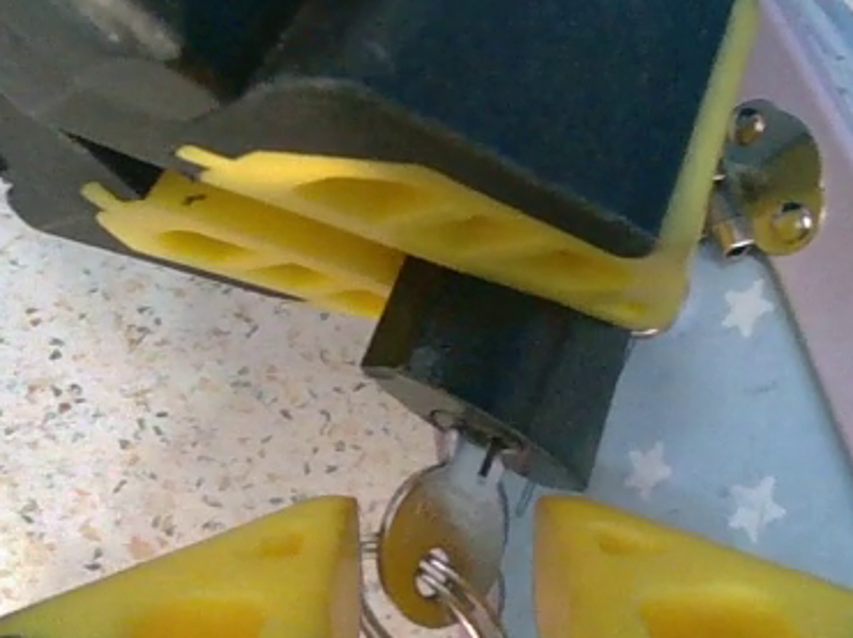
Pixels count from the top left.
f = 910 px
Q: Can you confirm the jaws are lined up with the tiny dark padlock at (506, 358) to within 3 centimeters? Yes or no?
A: Yes.
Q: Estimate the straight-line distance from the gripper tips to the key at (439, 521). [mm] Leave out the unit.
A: 4
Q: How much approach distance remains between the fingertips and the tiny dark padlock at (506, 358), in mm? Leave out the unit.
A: 10
